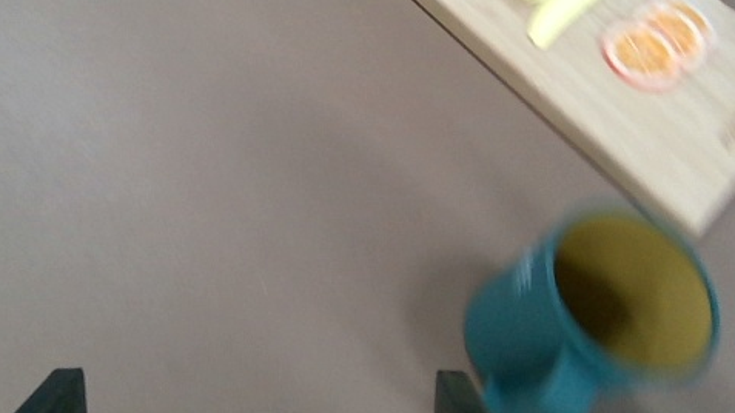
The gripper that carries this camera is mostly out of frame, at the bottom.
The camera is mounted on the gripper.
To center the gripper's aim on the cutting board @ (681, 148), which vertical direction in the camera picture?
up

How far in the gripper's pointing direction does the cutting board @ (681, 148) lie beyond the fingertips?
26.4 centimeters

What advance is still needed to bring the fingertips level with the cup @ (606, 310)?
14.3 centimeters

